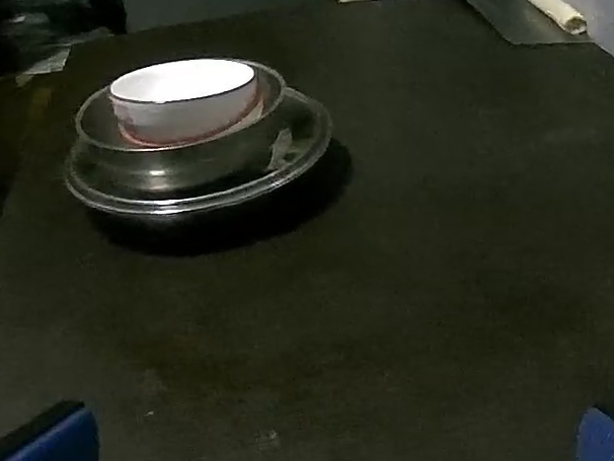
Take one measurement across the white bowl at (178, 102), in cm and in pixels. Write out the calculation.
Real size ≈ 8.5 cm
Edge pixels: (115, 113), (260, 90)
Size in pixels = √((260 - 115)² + (113 - 90)²) = 147 px
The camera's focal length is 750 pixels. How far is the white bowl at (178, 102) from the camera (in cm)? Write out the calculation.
Depth = focal length × real size / size in pixels = 750 × 8.5 / 147 = 43.4 cm
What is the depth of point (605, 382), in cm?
30.5
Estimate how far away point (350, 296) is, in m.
0.371
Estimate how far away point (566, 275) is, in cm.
36.9
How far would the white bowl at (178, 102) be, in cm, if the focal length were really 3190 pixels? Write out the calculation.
Depth = focal length × real size / size in pixels = 3190 × 8.5 / 147 = 184.5 cm
